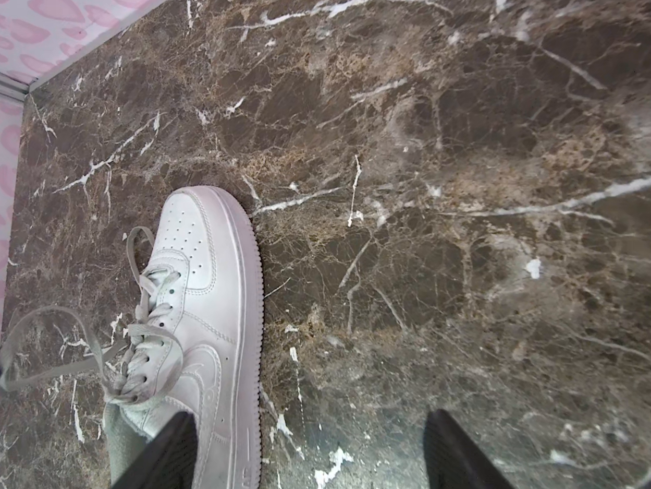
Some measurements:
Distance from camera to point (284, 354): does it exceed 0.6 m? No.
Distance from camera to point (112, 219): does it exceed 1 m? No.
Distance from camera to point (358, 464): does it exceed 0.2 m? Yes.
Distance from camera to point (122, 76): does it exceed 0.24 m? Yes.
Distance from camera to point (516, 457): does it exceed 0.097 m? Yes.
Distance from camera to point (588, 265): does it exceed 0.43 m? No.
